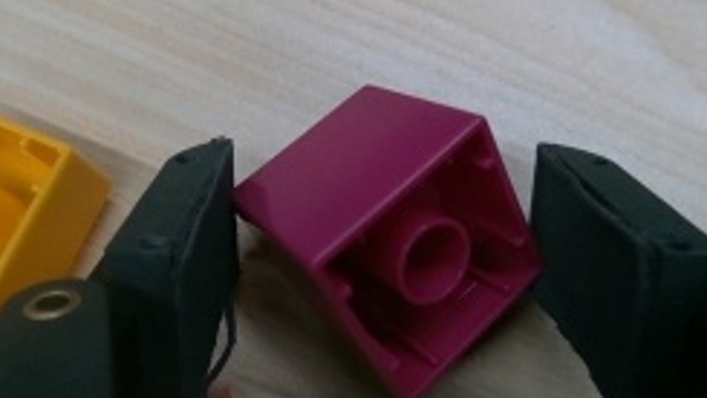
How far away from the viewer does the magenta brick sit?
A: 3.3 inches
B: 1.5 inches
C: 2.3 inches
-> A
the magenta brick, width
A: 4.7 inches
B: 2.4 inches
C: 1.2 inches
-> C
